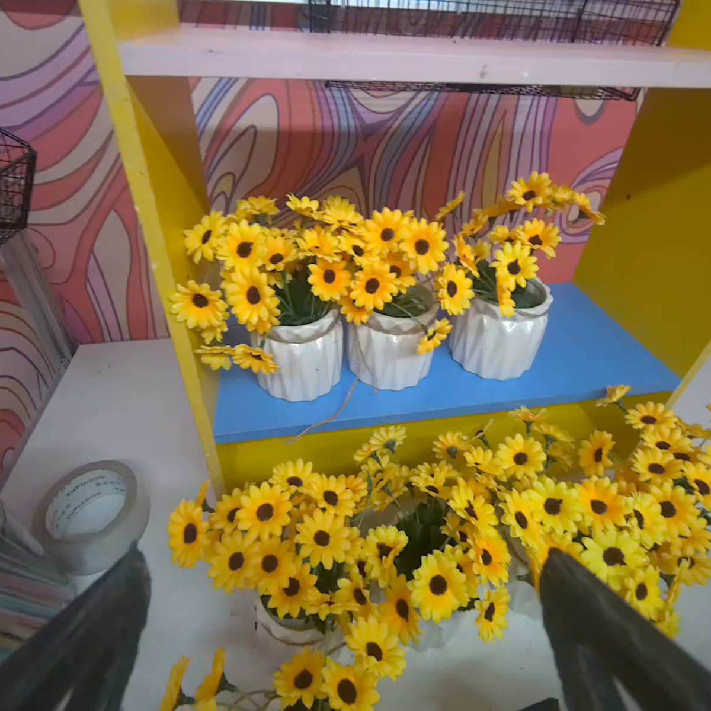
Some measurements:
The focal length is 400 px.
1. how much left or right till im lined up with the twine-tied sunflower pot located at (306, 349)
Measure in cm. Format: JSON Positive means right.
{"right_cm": -3.2}
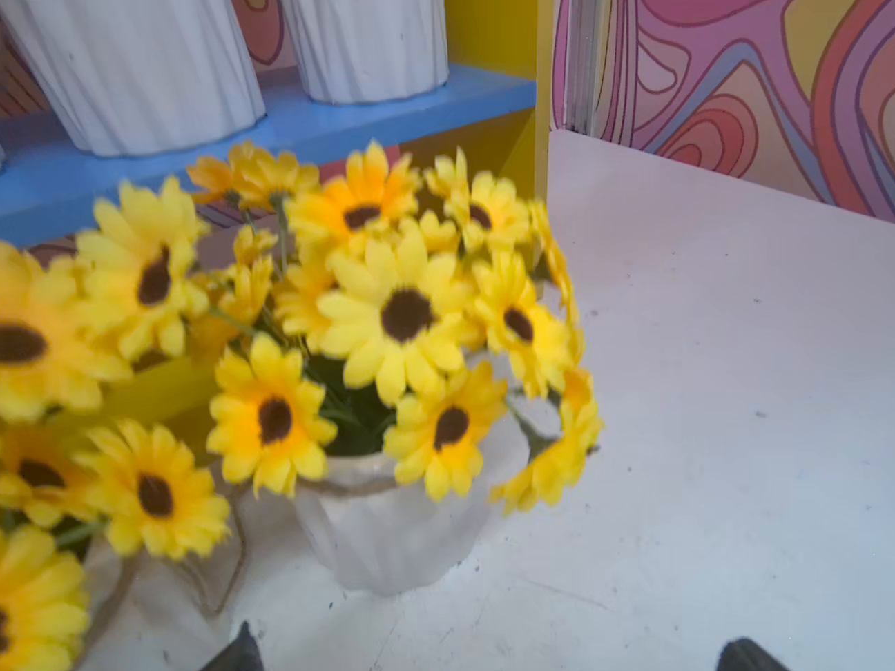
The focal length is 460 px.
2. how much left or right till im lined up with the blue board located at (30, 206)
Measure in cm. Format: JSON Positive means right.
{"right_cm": -17.6}
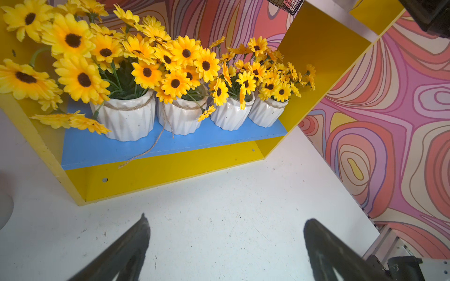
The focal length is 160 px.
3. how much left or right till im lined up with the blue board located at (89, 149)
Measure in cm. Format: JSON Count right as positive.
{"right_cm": -20.6}
